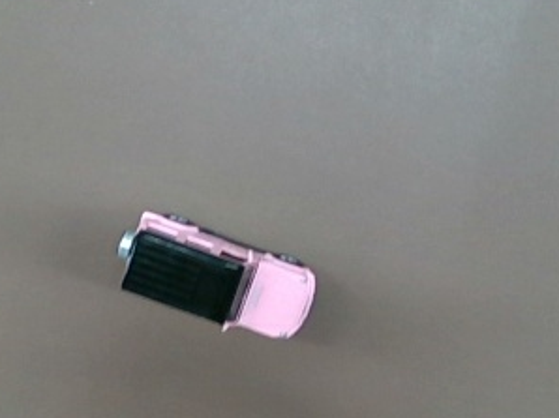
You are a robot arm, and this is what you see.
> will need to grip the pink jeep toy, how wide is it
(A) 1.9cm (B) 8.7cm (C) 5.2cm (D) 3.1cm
(C) 5.2cm
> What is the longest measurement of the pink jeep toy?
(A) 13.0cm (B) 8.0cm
(A) 13.0cm
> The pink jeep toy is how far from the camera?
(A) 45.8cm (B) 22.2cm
(A) 45.8cm
